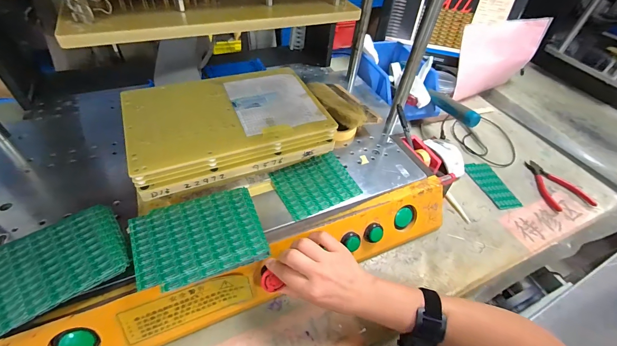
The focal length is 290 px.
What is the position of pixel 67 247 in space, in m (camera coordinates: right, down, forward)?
(-0.274, 0.084, 0.335)

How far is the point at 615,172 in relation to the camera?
714mm

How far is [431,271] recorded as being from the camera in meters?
0.49

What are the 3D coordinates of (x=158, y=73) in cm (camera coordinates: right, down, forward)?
(-29.2, -19.3, 57.2)

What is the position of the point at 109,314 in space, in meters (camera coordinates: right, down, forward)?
(-0.232, 0.165, 0.342)

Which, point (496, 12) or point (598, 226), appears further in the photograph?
point (496, 12)

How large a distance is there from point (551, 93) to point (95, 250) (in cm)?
126.9

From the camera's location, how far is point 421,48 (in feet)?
1.68

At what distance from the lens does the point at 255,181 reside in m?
0.47

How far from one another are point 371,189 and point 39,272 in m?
0.44

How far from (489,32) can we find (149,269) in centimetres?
88.0

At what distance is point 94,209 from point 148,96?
0.635 ft

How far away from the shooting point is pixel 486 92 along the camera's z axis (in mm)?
930

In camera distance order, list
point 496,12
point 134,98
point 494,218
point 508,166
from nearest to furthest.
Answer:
point 134,98, point 494,218, point 508,166, point 496,12

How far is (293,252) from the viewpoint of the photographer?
35.7cm

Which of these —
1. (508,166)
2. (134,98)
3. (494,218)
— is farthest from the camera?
(508,166)

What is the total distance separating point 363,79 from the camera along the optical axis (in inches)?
30.02

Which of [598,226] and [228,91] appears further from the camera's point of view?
[598,226]

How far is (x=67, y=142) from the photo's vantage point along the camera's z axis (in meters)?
0.55

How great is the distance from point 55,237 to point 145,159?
12.9cm

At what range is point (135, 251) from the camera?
1.115ft

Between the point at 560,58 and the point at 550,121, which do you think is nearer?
the point at 550,121

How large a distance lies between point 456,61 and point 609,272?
0.61 metres
